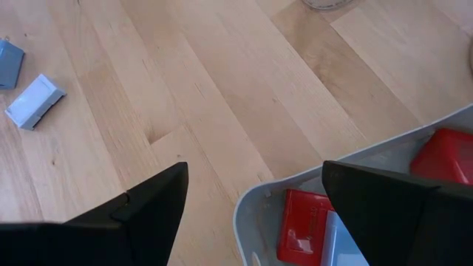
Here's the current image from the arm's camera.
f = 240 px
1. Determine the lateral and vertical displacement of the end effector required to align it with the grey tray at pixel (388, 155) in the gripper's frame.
12.7 cm right and 4.0 cm down.
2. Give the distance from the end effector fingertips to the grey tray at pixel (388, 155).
About 16.6 cm.
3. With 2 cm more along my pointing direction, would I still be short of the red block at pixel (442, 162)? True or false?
True.
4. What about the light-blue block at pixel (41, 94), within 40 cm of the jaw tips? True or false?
True.
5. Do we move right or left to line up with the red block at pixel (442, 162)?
Right.
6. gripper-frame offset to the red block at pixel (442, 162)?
13.3 cm right, 2.3 cm down and 5.1 cm forward.
